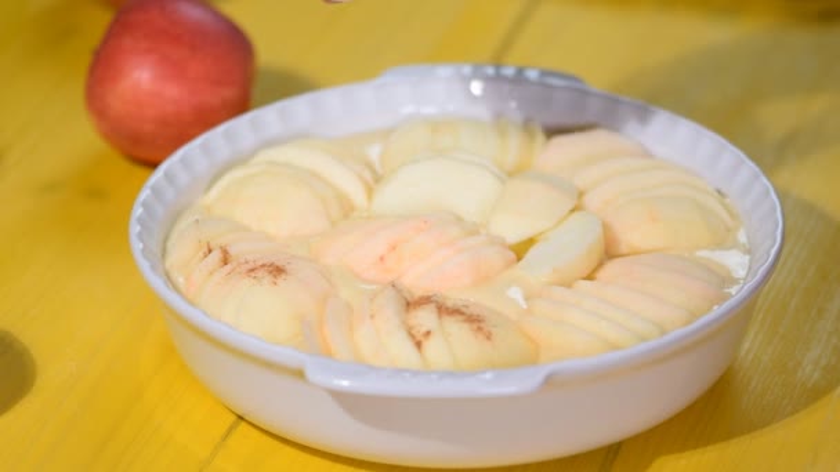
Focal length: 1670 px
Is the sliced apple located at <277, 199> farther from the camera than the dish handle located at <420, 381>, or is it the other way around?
the sliced apple
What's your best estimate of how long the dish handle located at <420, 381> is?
~8.8 cm
